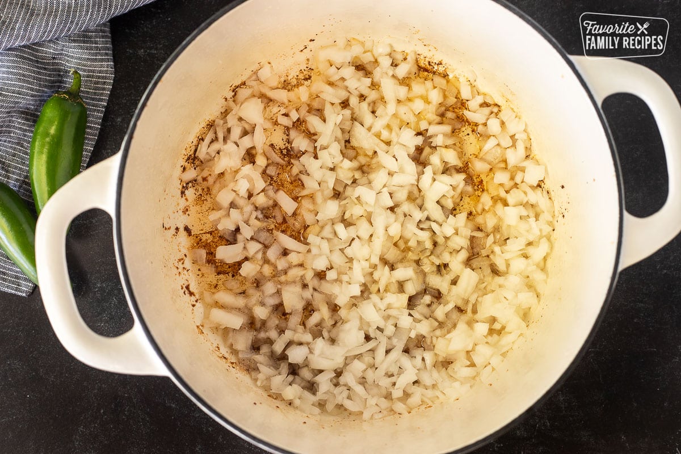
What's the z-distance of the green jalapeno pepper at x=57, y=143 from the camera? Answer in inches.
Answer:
15.4
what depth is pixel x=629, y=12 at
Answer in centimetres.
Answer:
41.5
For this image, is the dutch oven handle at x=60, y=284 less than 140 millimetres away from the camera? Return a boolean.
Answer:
False
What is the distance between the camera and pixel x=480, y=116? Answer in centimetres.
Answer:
41.1
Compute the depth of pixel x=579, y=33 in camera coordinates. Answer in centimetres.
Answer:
41.7
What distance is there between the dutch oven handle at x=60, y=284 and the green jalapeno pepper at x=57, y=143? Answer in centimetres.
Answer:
10.7
